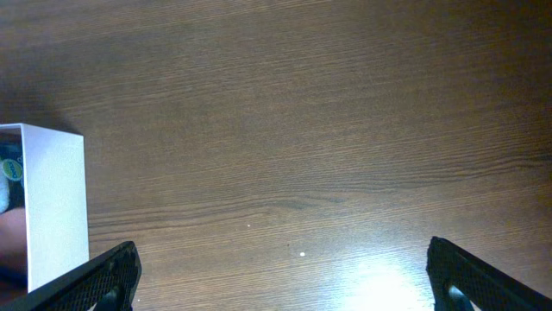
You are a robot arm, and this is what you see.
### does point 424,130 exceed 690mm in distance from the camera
Nope.

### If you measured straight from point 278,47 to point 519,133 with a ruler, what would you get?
351mm.

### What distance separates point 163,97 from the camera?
376mm.

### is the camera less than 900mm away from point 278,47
Yep.

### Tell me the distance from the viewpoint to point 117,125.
373mm.

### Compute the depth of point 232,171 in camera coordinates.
371mm.

